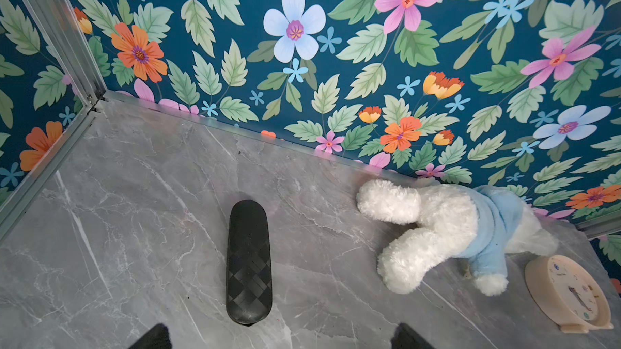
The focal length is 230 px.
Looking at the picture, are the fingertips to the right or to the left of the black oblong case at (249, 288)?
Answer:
right
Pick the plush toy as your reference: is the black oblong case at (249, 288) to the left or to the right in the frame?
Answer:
left
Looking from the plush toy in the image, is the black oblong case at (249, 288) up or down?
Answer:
down
